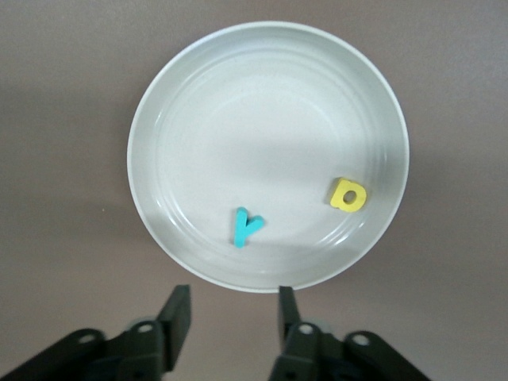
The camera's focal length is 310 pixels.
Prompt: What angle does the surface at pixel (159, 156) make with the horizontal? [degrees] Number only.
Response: 29

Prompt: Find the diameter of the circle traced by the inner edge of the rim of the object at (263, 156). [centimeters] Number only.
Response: 19

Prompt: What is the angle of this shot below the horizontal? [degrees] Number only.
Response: 70

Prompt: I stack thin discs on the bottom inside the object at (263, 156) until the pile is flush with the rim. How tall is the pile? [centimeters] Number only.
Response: 2

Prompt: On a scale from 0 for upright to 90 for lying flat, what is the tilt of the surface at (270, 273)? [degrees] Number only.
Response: 63

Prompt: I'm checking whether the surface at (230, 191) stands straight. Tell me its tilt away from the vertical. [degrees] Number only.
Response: 89

